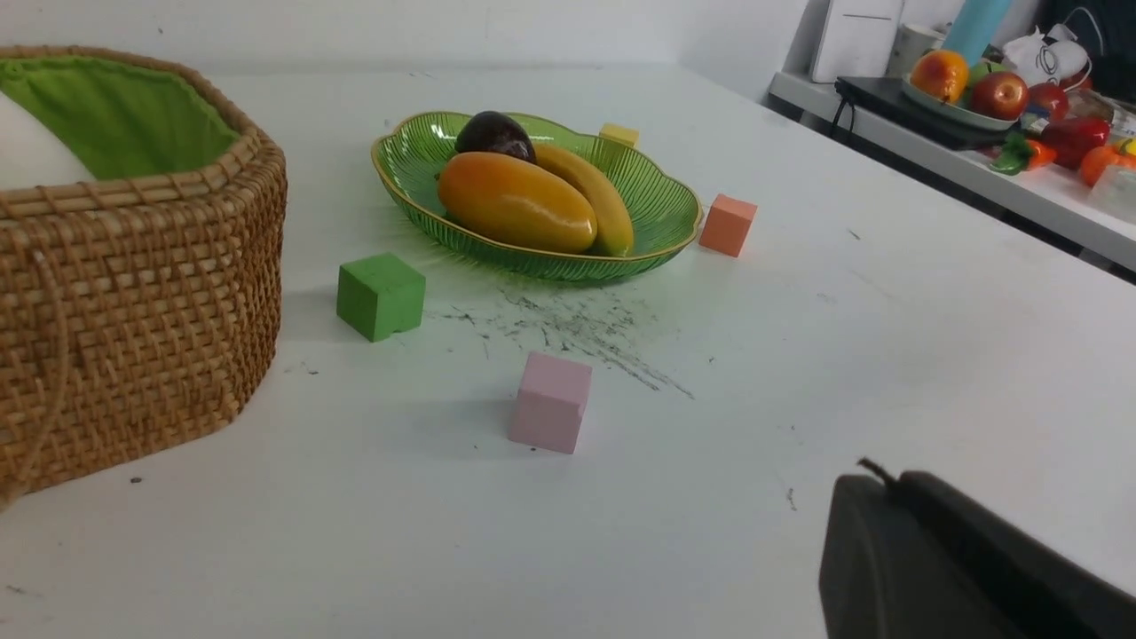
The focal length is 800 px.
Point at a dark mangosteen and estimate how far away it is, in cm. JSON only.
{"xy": [493, 136], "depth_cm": 60.6}
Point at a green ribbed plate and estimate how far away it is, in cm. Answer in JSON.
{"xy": [662, 208], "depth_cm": 65.6}
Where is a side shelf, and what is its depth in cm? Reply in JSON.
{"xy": [947, 169], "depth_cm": 117.9}
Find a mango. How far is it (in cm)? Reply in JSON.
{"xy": [516, 201], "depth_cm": 54.8}
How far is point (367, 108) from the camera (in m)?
0.774
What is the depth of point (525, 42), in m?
0.987
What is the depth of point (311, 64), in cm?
82.2
